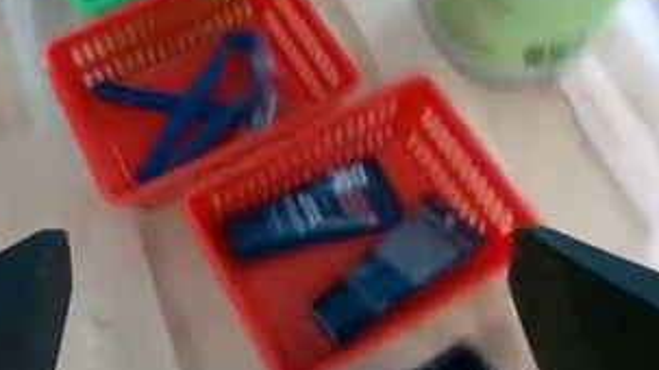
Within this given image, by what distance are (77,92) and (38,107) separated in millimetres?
37

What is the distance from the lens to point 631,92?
46.6cm

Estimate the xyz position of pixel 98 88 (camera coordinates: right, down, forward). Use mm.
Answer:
(-143, -60, 423)

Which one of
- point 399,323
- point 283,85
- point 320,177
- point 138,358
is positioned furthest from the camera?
point 283,85

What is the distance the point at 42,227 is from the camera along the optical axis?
1.316 ft

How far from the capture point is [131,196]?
353 mm

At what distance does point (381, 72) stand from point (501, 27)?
0.082 meters

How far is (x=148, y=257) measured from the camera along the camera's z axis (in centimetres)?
40.1

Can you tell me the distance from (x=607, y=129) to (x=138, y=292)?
0.298 metres

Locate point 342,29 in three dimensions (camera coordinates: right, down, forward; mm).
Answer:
(7, -103, 469)

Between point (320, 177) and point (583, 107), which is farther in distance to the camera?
point (583, 107)

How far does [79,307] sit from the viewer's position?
1.267 ft

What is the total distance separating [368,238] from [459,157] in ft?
0.225

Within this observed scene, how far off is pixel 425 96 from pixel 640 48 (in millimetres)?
174

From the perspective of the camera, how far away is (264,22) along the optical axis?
45.5cm

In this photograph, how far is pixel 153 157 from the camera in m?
0.405

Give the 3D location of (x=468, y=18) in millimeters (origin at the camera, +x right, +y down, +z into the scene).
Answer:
(79, -97, 421)

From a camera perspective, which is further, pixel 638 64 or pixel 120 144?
pixel 638 64

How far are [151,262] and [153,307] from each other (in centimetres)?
2.6

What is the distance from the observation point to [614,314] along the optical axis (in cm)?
9.6

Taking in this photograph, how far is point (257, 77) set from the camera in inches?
16.85

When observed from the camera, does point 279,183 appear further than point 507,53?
No

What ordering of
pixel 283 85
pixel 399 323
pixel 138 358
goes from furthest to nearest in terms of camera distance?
pixel 283 85 → pixel 138 358 → pixel 399 323
